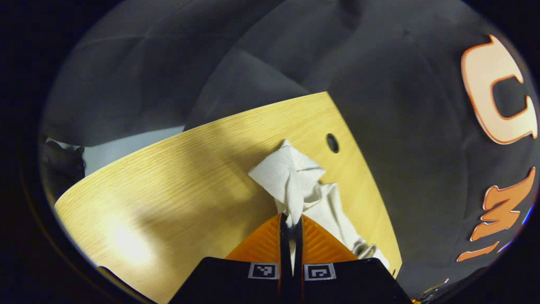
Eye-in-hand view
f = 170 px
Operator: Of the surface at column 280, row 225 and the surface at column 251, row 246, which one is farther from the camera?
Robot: the surface at column 280, row 225
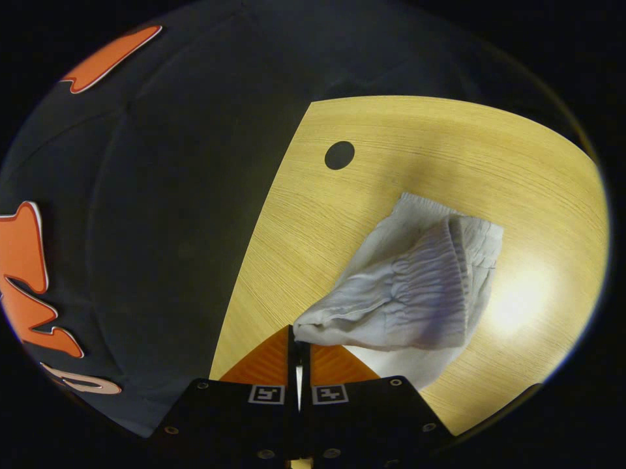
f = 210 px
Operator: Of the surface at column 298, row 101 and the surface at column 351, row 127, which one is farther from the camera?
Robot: the surface at column 298, row 101
